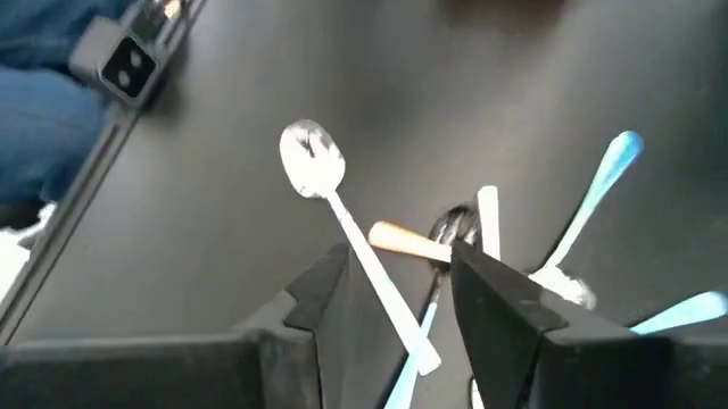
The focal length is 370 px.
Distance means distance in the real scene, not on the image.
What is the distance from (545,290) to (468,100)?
0.856ft

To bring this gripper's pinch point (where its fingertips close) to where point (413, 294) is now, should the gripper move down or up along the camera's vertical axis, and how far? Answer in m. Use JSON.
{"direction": "down", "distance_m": 0.049}

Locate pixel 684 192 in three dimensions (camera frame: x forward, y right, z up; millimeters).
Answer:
(287, 251, 7)

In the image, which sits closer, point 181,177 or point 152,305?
point 152,305

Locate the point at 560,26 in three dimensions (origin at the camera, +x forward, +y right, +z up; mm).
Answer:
(325, 174, 155)

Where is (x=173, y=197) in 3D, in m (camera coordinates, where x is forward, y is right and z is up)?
(0.291, -0.150, 0.004)

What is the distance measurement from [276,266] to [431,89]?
19.1cm

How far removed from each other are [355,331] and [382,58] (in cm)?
22.4

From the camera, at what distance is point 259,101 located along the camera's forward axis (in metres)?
0.311

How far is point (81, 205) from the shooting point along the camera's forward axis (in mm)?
289

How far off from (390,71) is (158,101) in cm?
19.9

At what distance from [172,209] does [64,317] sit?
0.108 meters

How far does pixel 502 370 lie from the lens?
0.074m

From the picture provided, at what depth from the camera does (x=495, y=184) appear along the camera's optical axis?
0.954 feet

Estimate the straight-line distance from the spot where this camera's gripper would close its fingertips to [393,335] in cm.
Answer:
17.2

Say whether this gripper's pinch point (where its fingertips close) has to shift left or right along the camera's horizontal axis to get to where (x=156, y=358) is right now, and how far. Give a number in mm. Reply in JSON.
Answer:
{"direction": "left", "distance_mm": 30}

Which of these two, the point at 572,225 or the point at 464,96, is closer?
the point at 572,225

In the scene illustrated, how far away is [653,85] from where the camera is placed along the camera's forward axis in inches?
12.20

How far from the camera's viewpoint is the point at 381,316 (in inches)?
10.50

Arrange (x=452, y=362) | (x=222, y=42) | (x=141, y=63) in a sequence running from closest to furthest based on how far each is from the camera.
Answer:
(x=452, y=362)
(x=141, y=63)
(x=222, y=42)

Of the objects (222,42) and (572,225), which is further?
(222,42)

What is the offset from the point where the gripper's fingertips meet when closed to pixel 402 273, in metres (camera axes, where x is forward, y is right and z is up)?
(0.166, 0.018, -0.034)

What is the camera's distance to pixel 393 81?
0.314 metres

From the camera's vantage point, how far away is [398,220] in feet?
0.934

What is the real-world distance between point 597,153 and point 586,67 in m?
0.079

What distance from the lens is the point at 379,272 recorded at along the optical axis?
26.9 centimetres

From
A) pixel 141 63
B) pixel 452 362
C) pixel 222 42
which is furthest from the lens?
pixel 222 42
